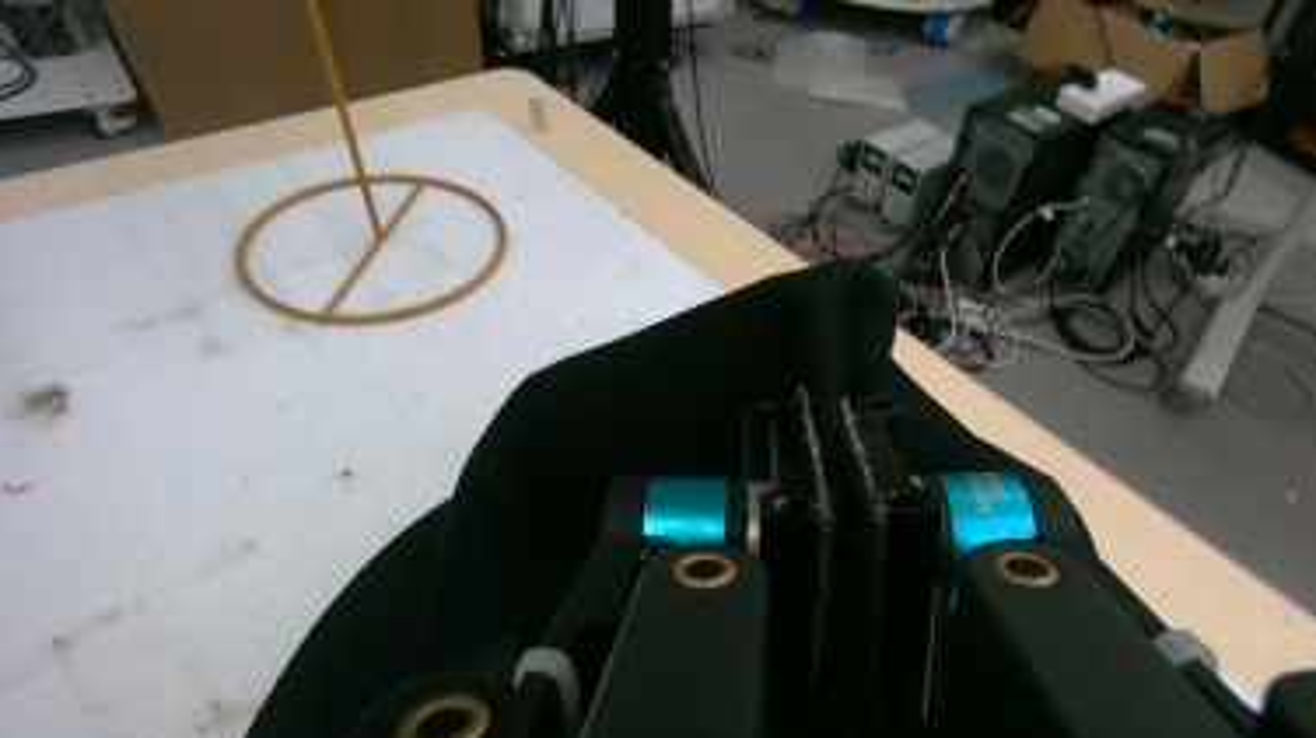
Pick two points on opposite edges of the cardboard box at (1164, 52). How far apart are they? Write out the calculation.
Actual size ≈ 68.3 cm
Edges: (1024, 38), (1265, 62)
Size in the image = sqrt((1265 - 1024)^2 + (62 - 38)^2) = 242 px
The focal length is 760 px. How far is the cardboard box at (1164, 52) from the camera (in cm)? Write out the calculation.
Distance = focal length * actual size / size in the image = 760 * 68.3 / 242 = 214.5 cm
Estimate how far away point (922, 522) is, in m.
0.078
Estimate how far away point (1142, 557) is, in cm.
38.9
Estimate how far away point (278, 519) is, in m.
0.340
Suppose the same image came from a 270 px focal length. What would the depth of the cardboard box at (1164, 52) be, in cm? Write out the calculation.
Distance = focal length * actual size / size in the image = 270 * 68.3 / 242 = 76.2 cm
